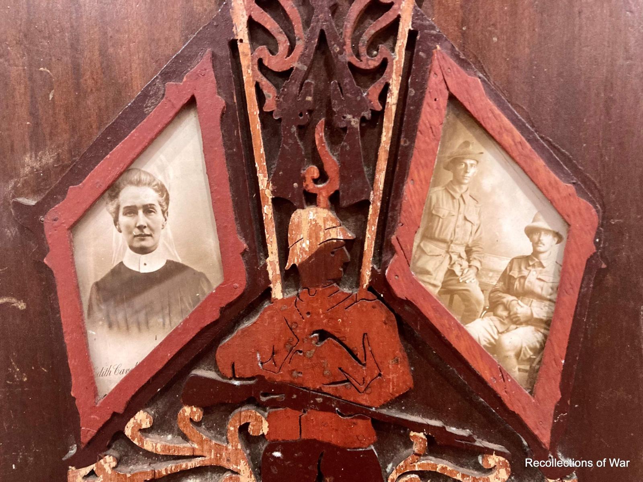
Q1. how far away is the glass over photograph seen at [146, 251] from the camera in this shot
I need it in cm. No need to be exact.
A1. Around 24 cm.

Q2. I'd like to know the distance between the sepia photograph of two soldier seen at [490, 246] and point [42, 342]. I need it in cm. No need to be exact.
A2. Around 21 cm.

Q3. The sepia photograph of two soldier seen at [490, 246]: less than 10 cm from camera?
A3. No.

Q4. Camera distance of point [42, 342] (cm)? No need to be exact.
A4. Around 24 cm.

Q5. how far is it point [570, 99] to the glass over photograph seen at [146, 251]
I need it in cm. No need to be exact.
A5. Around 20 cm.

Q6. From point [105, 270], how far is point [163, 170] (cm)? No need to be exact.
A6. Around 5 cm.

Q7. Please tell me the depth of point [105, 270] as seen from the camera. I need it in cm. No need to be exact.
A7. Around 24 cm.

Q8. Estimate the camera's range to point [570, 99]. I need it in cm. No need to be exact.
A8. Around 22 cm.

